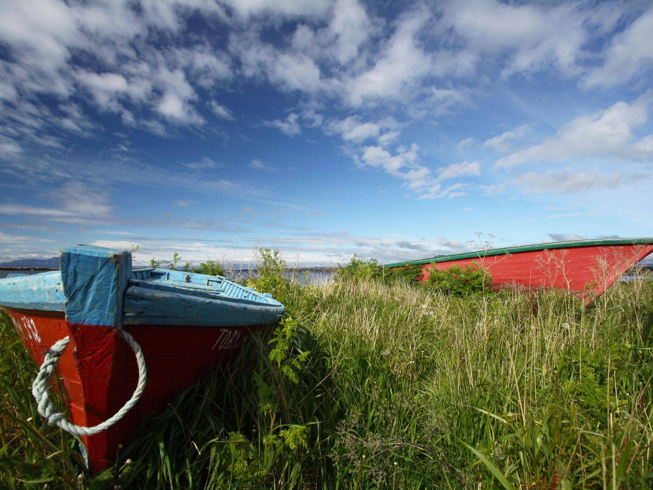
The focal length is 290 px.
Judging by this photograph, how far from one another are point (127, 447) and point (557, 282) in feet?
33.4

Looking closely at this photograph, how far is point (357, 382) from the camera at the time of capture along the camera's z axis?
3.19 meters

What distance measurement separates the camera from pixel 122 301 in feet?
5.66

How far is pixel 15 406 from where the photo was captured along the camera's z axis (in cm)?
231

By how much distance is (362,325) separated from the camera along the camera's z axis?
4062 millimetres

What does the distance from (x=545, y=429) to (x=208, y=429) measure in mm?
2527

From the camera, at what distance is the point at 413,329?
462 centimetres

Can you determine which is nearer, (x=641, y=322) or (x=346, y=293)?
(x=641, y=322)

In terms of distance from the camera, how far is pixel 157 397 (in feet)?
7.37

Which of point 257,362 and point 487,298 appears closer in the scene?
point 257,362

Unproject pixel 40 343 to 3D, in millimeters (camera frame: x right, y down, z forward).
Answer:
(-2241, 777, 2138)

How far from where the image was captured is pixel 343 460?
2.51m

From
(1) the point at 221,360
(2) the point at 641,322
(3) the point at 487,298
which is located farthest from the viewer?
(3) the point at 487,298

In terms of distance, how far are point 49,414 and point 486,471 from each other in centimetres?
291

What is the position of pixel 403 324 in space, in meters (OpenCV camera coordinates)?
(1.21, 1.28, 4.71)

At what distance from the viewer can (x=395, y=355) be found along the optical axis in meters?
3.55

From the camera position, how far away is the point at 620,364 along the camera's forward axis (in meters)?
3.17

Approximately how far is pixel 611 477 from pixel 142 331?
3.01 meters

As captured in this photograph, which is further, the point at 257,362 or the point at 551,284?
the point at 551,284

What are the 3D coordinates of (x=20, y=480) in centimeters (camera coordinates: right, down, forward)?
(-182, 141, 161)

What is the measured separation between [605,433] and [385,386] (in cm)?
168

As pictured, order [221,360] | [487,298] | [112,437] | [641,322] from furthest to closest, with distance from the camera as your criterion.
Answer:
[487,298], [641,322], [221,360], [112,437]

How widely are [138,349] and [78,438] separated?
86cm
